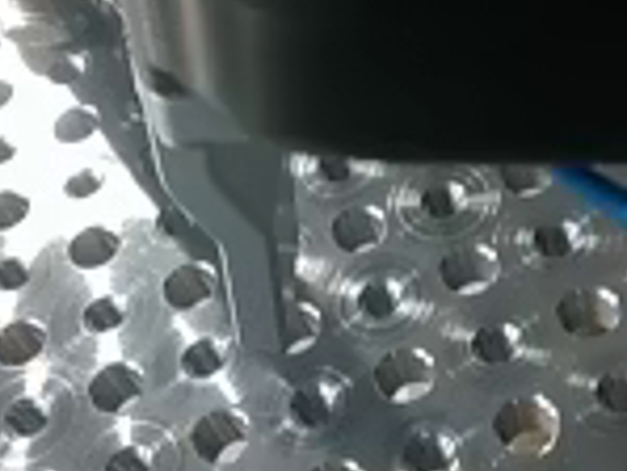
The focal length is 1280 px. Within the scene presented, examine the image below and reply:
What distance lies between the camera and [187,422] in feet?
0.627

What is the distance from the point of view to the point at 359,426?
7.19 inches

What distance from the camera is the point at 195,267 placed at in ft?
0.680

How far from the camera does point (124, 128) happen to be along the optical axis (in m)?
0.229

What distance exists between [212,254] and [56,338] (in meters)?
0.028

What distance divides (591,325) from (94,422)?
7.6 cm

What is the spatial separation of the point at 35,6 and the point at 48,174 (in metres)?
0.036

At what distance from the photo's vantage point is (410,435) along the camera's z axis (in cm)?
18.0

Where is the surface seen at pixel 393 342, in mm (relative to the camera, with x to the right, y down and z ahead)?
(12, 16, 190)

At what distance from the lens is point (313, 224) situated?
206 millimetres

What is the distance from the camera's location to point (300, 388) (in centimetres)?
18.9

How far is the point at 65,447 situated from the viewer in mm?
194

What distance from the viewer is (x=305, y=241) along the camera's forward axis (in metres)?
0.204

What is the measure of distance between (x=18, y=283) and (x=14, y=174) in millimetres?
24

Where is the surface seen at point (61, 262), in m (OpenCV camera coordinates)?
(-0.041, 0.005, 0.215)

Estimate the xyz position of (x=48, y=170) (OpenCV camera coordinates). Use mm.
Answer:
(-46, -11, 228)
